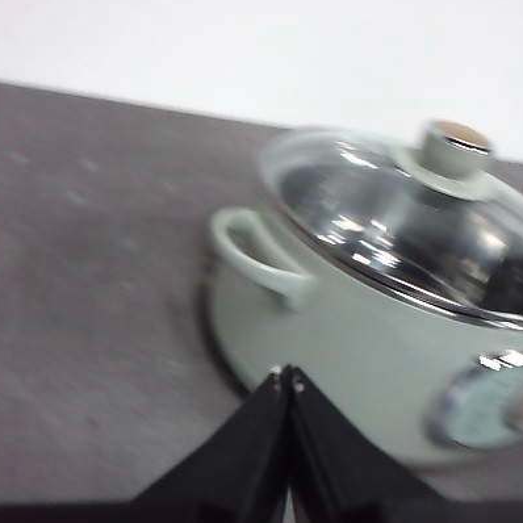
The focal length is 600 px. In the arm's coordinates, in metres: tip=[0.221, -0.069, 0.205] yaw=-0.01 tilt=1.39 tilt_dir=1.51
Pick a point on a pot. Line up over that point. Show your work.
Pot: pixel (375, 289)
Going straight down, the gripper lands: below the image
Offset right in the image ≈ 0.064 m
Offset up in the image ≈ 0.157 m
Image right, in the arm's axes = (cos(yaw), sin(yaw)) = (cos(-0.01), sin(-0.01)) = (1.000, -0.010)
Image up, in the arm's axes = (-sin(yaw), cos(yaw)) = (0.010, 1.000)
Move = offset right · image right + offset up · image up = 0.064 · (1.000, -0.010) + 0.157 · (0.010, 1.000) = (0.066, 0.156) m
New position = tip + move = (0.221, -0.069) + (0.066, 0.156) = (0.287, 0.087) m
Length of the move = √(0.066² + 0.156²) = 0.169 m
Lined up already (within 0.02 m)? 0.169 ≥ 0.02, so no
